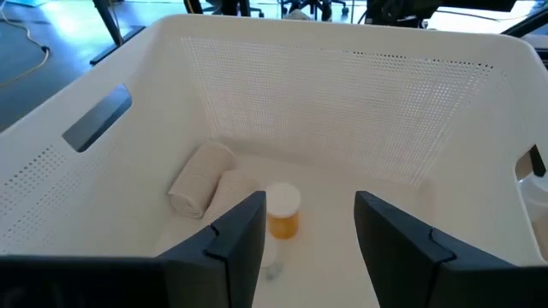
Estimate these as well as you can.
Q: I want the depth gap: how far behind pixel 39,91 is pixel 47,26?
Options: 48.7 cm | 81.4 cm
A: 81.4 cm
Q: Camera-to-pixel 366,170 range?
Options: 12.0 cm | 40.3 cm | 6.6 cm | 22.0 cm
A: 40.3 cm
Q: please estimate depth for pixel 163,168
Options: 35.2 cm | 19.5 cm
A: 35.2 cm
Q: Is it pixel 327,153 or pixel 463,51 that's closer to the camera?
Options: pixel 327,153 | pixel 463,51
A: pixel 463,51
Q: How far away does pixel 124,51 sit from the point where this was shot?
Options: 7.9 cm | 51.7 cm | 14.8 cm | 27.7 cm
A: 27.7 cm
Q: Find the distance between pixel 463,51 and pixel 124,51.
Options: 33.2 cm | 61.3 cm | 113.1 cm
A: 33.2 cm
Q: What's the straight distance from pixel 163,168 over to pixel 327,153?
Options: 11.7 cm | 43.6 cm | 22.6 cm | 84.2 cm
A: 22.6 cm
